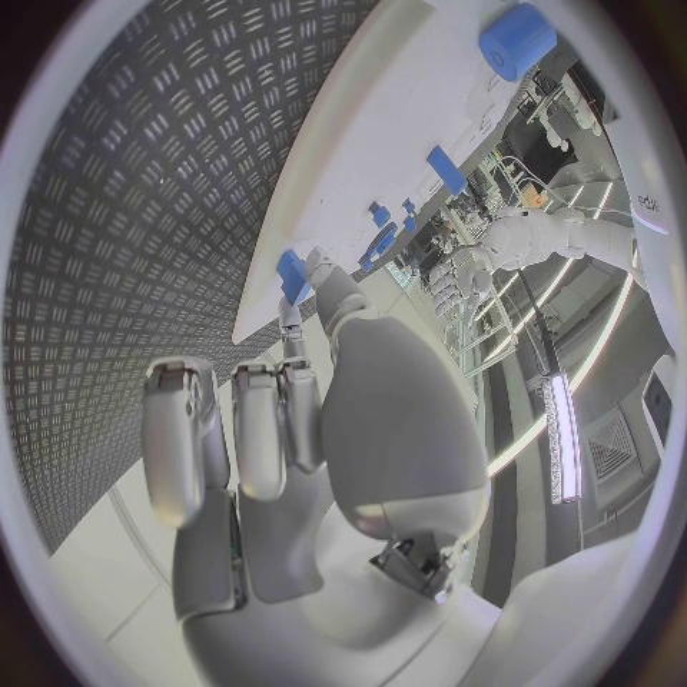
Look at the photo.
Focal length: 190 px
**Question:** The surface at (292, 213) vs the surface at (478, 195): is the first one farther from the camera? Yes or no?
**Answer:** No

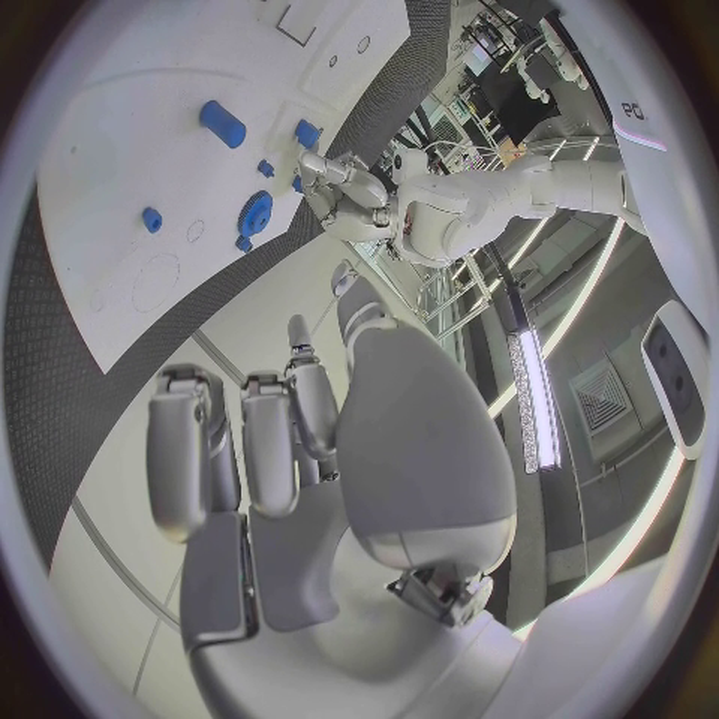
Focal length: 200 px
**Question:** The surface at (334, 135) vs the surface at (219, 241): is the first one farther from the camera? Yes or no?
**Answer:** Yes

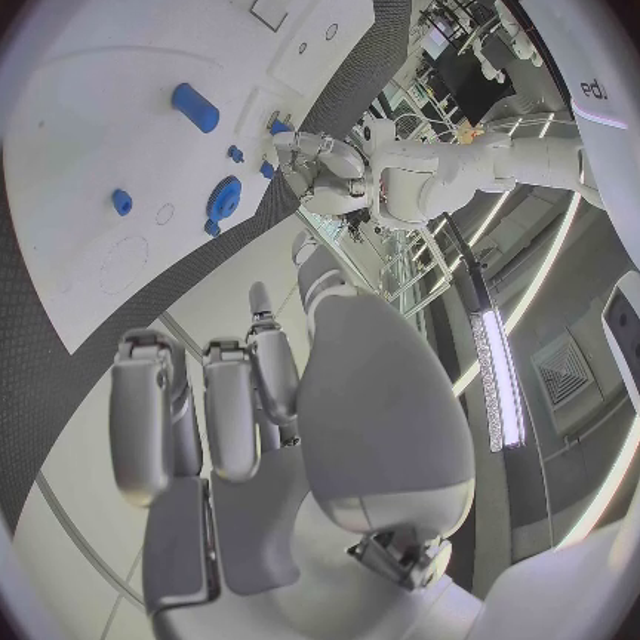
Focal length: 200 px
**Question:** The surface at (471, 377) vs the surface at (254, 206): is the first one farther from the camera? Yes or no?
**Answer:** Yes

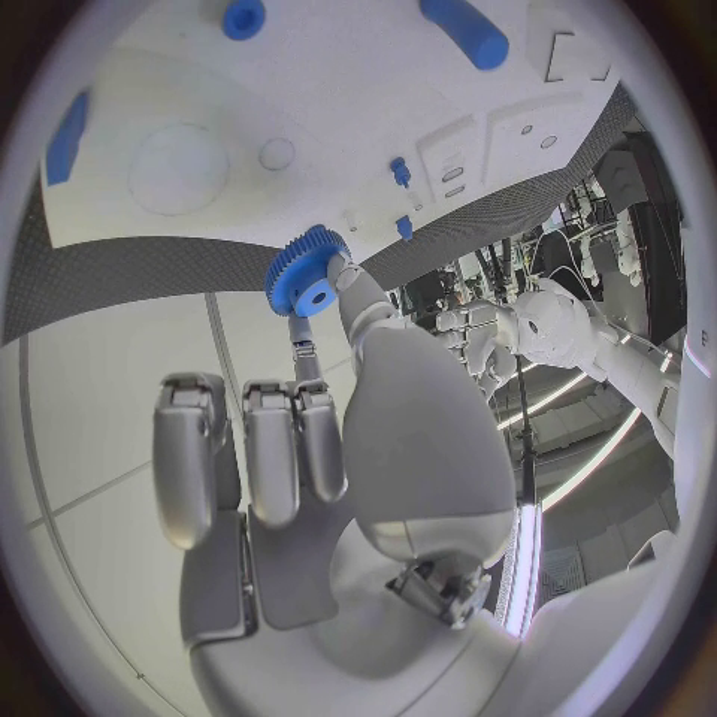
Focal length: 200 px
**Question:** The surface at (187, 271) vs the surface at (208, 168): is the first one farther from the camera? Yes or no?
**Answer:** Yes

